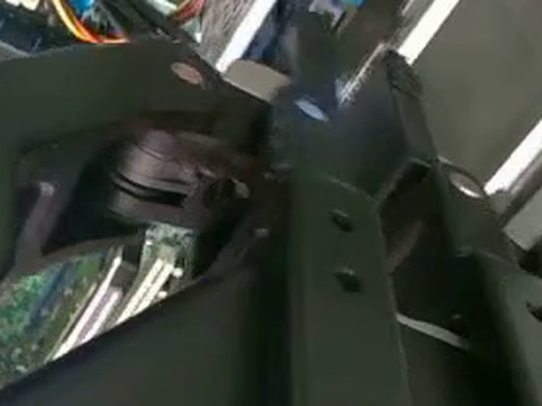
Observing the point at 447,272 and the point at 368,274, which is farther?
the point at 447,272

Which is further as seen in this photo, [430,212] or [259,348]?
[430,212]

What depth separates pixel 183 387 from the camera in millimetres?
71

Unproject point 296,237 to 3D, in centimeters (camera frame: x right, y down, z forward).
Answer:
(0.3, 0.4, 8.6)

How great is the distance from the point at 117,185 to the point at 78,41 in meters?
0.25

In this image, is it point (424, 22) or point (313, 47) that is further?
point (424, 22)

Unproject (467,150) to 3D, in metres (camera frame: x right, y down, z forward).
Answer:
(0.068, -0.018, 0.266)

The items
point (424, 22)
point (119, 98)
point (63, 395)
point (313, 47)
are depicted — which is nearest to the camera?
point (63, 395)

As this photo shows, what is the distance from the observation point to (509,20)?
0.27 meters

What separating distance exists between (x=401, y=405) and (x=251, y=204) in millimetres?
44

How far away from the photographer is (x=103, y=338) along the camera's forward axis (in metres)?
0.07

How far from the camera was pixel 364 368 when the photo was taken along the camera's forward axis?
0.07 meters

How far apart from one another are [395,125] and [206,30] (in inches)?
5.60

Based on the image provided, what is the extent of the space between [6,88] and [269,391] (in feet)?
0.15

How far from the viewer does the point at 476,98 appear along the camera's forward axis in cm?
27.5

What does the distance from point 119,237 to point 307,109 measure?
3.5 centimetres

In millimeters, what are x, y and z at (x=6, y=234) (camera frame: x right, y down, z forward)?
(-24, 3, 72)

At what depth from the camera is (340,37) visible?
199 mm

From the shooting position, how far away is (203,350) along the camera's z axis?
7.6 cm

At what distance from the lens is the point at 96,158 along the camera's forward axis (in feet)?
0.32

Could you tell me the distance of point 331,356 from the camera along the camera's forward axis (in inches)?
2.83

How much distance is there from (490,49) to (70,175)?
0.22 metres

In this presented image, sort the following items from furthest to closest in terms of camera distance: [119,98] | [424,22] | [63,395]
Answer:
1. [424,22]
2. [119,98]
3. [63,395]
